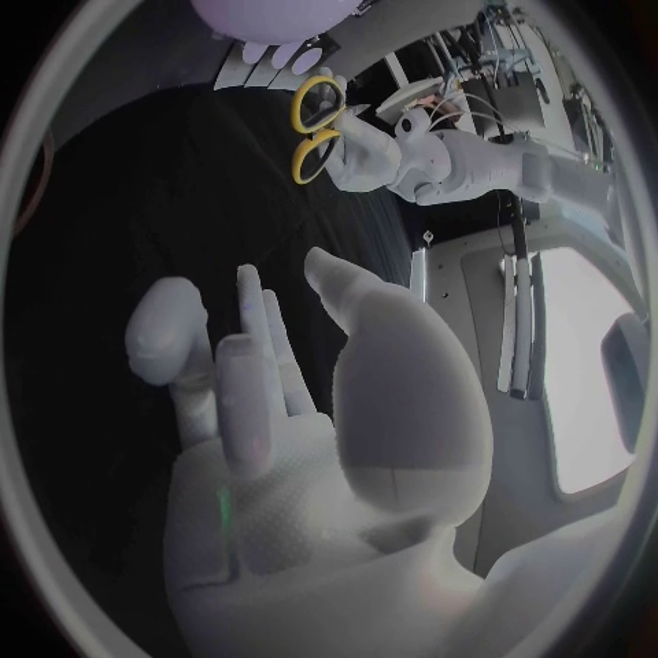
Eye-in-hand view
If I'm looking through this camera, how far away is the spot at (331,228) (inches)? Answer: 39.8
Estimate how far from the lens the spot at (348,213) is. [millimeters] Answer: 1198
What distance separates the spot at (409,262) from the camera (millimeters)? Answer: 2569
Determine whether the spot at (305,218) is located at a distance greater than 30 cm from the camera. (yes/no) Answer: yes
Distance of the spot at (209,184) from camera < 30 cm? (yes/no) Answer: no
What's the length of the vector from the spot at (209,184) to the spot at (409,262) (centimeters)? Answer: 271.7
